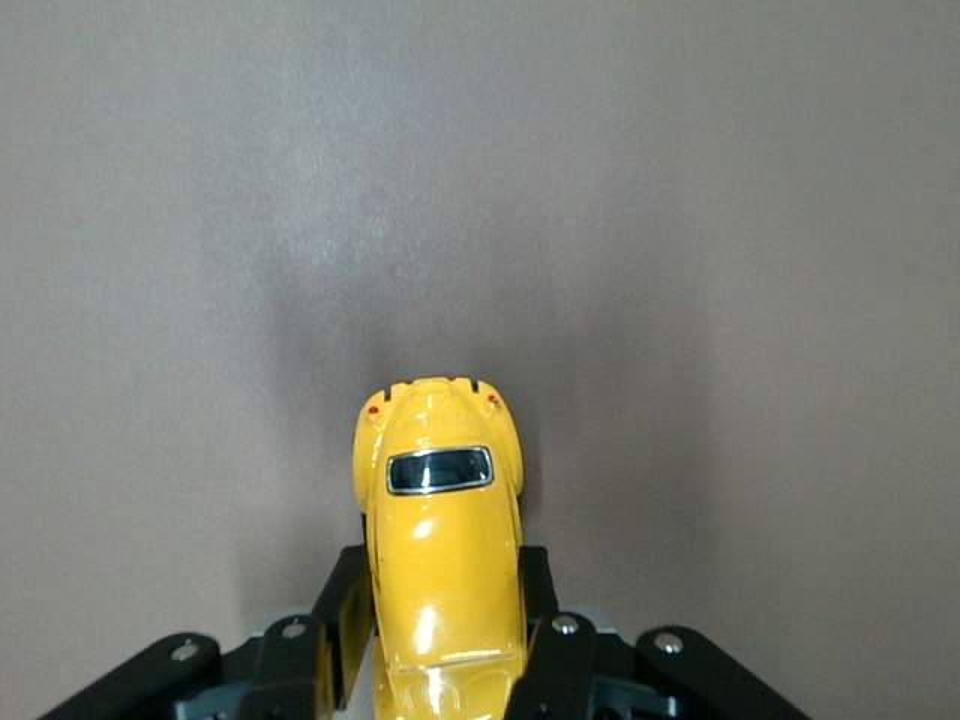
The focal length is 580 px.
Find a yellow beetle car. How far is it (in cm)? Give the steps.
Location: (438, 464)
Edges: (367, 550), (517, 547)
Size in the image = √((517 − 367)² + (550 − 547)²) = 150 px
Actual size ≈ 3.8 cm
Depth = focal length × actual size ÷ size in the image = 580 × 3.8 ÷ 150 = 14.7 cm
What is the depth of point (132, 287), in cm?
16.5
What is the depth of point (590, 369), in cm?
17.9
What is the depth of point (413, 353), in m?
0.174
